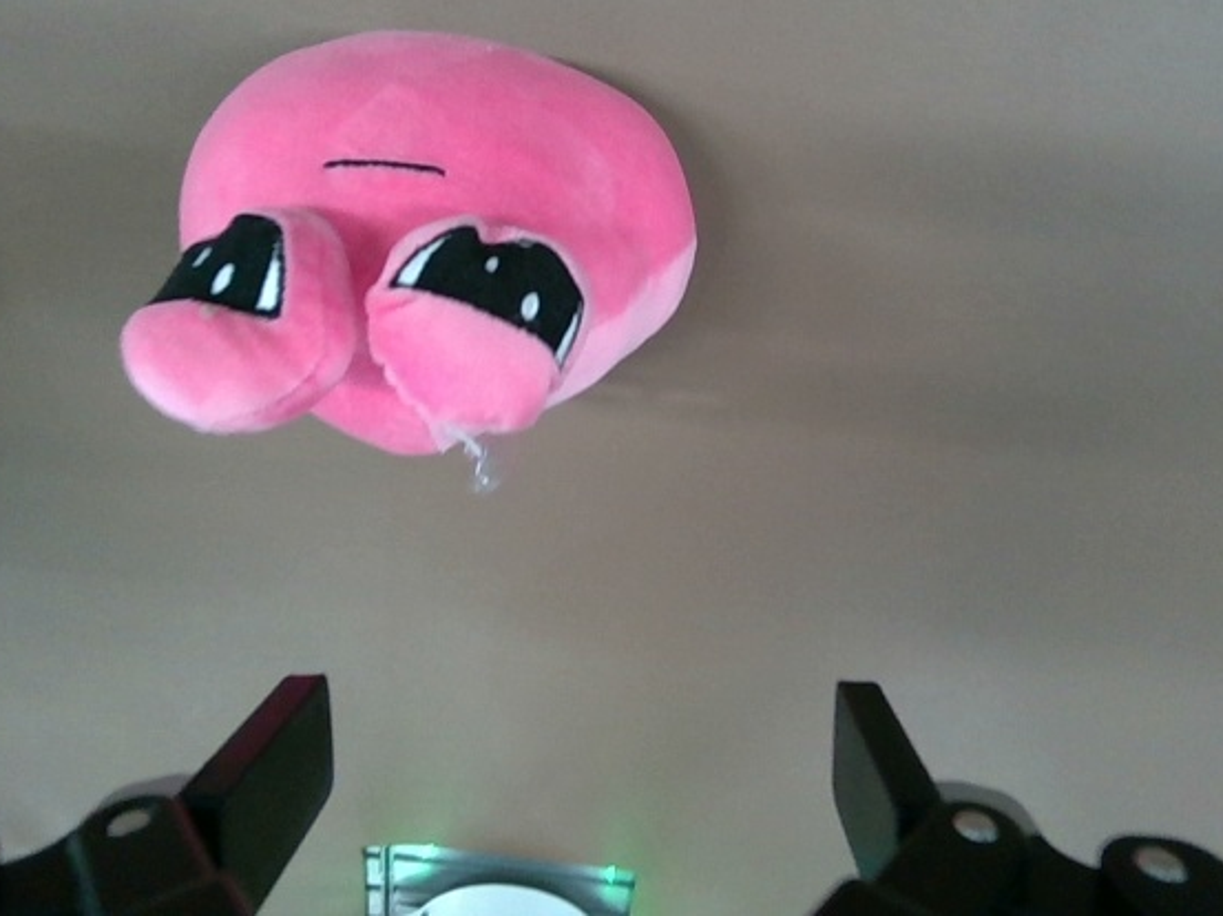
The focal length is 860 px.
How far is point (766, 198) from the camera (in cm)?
38.3
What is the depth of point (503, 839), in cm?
60.4
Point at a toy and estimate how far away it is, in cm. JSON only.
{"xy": [438, 224], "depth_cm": 22.3}
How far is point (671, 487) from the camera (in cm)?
45.9
